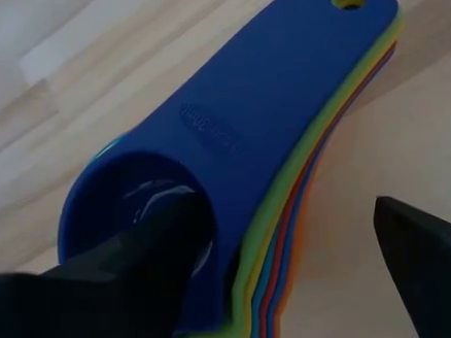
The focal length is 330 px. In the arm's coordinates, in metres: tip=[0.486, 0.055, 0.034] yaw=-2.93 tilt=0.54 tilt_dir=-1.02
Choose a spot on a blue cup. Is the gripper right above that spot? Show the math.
Blue cup: at (271, 101)
Going straight down, the gripper lands at: (303, 213)
Offset right in the picture: about -0.003 m
Offset up in the picture: about 0.029 m
Picture right, in the arm's axes = (cos(yaw), sin(yaw)) = (cos(-2.93), sin(-2.93)) = (-0.978, -0.210)
Picture up, in the arm's axes = (-sin(yaw), cos(yaw)) = (0.210, -0.978)
Move = offset right * picture right + offset up * picture up = -0.003 * (-0.978, -0.210) + 0.029 * (0.210, -0.978) = (0.009, -0.028) m
New position = tip + move = (0.486, 0.055) + (0.009, -0.028) = (0.495, 0.027) m
Distance to move = sqrt(0.009^2 + (-0.028)^2) = 0.029 m
Lined up (within 0.02 m)? 0.029 >= 0.02, so no
